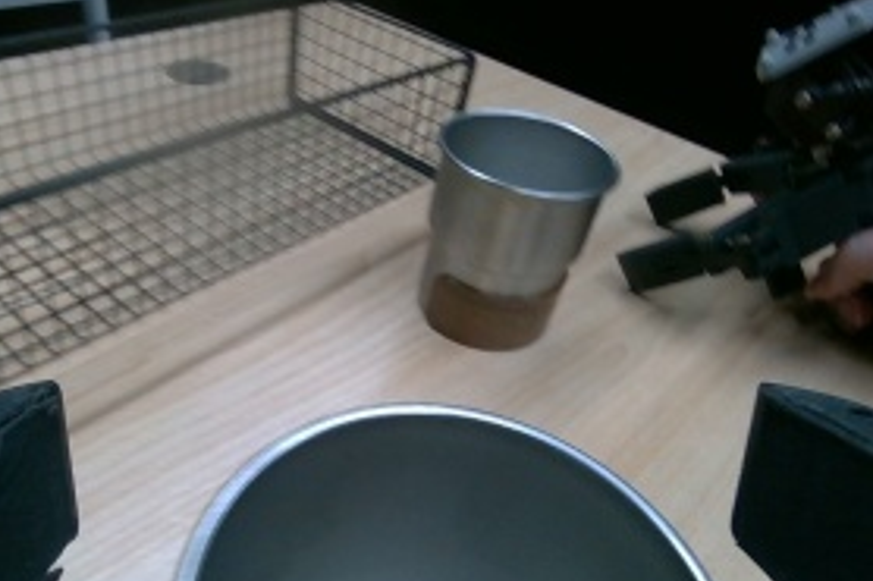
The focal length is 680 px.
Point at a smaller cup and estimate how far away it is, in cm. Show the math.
Location: (529, 171)
Edges: (443, 330), (547, 119)
Span in the image = √((547 − 443)² + (330 − 119)²) = 235 px
True span ≈ 11.0 cm
Distance from the camera = focal length × true span / span in the image = 680 × 11.0 / 235 = 31.8 cm
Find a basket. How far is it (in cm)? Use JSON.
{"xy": [139, 130], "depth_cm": 44.1}
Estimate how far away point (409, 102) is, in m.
0.524
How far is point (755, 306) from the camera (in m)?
0.376
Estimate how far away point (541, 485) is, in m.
0.136
